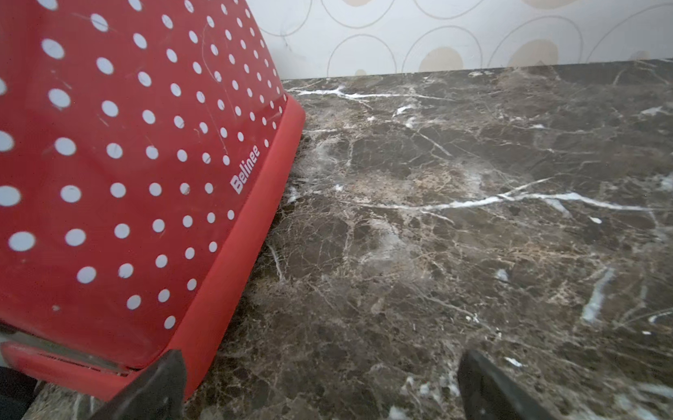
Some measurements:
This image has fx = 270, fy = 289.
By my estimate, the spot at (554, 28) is 35cm from the camera.
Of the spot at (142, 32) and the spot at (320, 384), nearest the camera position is the spot at (142, 32).
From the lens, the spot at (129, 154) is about 12cm away.
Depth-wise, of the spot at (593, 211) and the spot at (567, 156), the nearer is the spot at (593, 211).
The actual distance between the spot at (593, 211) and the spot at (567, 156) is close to 6cm.
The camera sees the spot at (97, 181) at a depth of 11cm.
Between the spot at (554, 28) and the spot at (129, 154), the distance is 46cm.
